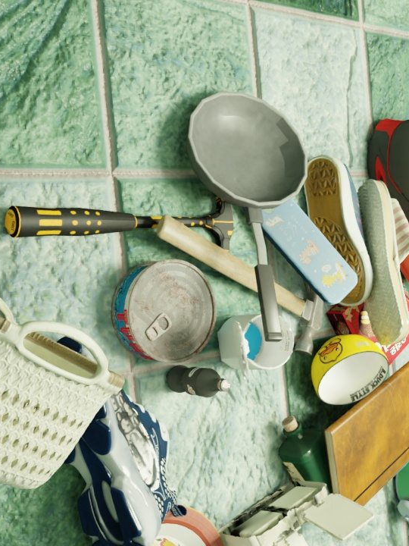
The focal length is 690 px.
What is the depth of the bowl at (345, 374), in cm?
105.6
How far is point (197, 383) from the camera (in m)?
0.85
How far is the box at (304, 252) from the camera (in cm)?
99.8
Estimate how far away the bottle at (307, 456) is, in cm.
101.7
